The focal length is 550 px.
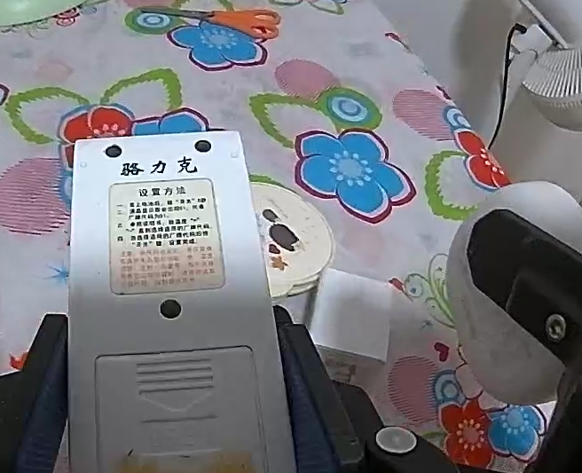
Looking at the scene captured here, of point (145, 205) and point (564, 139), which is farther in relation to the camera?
point (564, 139)

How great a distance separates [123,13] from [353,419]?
45.5cm

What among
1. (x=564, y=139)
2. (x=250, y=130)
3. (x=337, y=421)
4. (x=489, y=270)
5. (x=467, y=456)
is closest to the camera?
(x=337, y=421)

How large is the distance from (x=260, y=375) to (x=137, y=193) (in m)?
0.051

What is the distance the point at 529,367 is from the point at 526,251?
0.087 ft

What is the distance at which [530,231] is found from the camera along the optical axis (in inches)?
4.26

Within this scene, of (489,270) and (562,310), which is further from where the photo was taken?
(489,270)

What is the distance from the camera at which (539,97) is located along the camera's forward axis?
701mm

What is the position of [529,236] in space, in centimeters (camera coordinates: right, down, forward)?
(5.1, 0.1, 10.8)

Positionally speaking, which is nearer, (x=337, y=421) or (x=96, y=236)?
(x=337, y=421)

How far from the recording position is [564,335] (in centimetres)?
8.8

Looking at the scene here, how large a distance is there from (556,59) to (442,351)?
57.5cm

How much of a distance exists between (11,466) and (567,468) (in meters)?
0.078

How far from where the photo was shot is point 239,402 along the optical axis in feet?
0.340

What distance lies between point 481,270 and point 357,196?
0.228 meters

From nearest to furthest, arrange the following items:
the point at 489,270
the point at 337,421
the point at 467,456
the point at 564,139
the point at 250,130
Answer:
the point at 337,421 → the point at 489,270 → the point at 467,456 → the point at 250,130 → the point at 564,139

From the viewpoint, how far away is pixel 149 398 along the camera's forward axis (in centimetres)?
10.0

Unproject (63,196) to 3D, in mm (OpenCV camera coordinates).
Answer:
(-134, -23, 303)

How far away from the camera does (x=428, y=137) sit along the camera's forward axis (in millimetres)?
398

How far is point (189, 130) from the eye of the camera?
35.8 cm

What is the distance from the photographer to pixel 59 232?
287 millimetres

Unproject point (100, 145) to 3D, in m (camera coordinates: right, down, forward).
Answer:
(-0.047, -0.023, 0.129)

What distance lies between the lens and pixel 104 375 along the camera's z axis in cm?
10.1
